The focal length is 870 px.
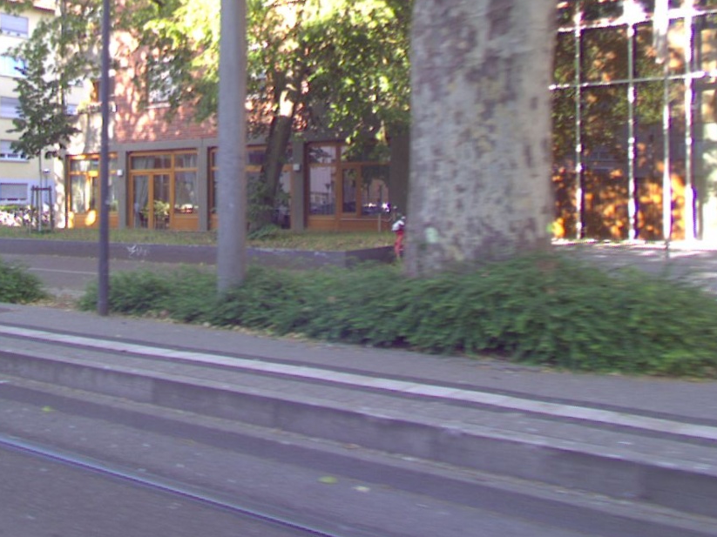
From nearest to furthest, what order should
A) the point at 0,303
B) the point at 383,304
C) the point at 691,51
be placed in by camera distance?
the point at 383,304
the point at 0,303
the point at 691,51

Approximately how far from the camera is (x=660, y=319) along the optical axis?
6.89 metres

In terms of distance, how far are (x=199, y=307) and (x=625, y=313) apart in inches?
155

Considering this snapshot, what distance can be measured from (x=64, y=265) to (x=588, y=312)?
15043 millimetres

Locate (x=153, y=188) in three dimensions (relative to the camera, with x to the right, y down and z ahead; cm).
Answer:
(-758, -287, 3165)

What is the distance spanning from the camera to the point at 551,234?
7626 mm

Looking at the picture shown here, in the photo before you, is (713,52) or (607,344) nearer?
(607,344)

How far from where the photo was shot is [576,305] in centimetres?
694

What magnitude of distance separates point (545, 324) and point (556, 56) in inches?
80.0

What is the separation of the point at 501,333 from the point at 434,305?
55cm

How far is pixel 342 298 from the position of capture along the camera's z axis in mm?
7987

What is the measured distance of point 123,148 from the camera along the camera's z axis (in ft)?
105

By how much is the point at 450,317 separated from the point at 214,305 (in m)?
2.68

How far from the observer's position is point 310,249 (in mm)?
18307

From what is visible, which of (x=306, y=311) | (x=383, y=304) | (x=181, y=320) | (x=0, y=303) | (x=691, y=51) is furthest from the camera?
(x=691, y=51)

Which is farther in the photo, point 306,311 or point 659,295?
point 306,311

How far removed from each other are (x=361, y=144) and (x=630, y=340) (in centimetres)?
2090

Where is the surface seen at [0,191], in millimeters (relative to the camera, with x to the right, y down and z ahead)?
(-22774, -4622, 52459)

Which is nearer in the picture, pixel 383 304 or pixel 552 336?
pixel 552 336

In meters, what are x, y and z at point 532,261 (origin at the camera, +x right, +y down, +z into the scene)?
(1.33, -0.07, 7.37)

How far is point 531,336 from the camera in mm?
6810

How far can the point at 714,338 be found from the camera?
714cm

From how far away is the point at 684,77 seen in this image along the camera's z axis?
24968 millimetres
